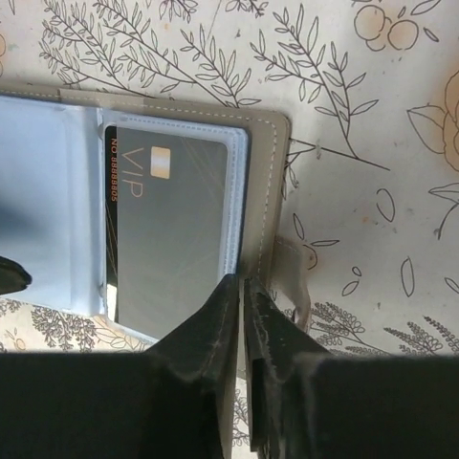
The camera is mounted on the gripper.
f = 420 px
<question>Forward gap along the approach axis between gripper tips and the grey VIP card at pixel 163,265?</question>
<answer>0.013 m.</answer>
<question>Should you shift left or right to be lined up with the grey VIP card at pixel 163,265?</question>
<answer>Left.</answer>
